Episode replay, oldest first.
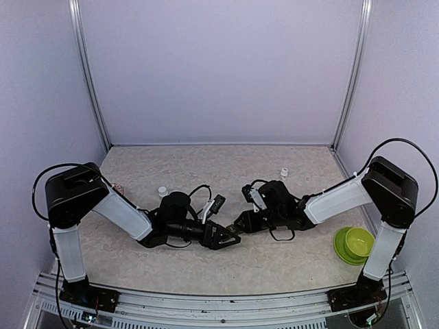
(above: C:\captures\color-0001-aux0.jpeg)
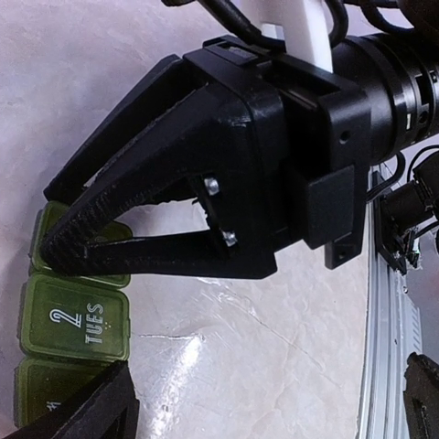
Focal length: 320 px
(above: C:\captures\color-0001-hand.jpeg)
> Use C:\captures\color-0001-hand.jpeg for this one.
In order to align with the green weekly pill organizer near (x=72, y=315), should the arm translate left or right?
left
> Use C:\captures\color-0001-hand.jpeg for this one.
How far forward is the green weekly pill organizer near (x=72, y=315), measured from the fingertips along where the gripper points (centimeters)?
0.8 cm
